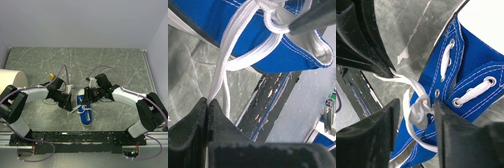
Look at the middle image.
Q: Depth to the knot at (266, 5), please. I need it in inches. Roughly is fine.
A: 5 in
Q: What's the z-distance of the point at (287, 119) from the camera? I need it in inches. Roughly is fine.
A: 17 in
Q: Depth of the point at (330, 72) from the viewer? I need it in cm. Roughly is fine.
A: 63 cm
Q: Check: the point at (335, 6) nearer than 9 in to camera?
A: yep
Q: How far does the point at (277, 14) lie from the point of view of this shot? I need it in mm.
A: 132 mm
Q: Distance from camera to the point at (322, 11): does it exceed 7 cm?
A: yep
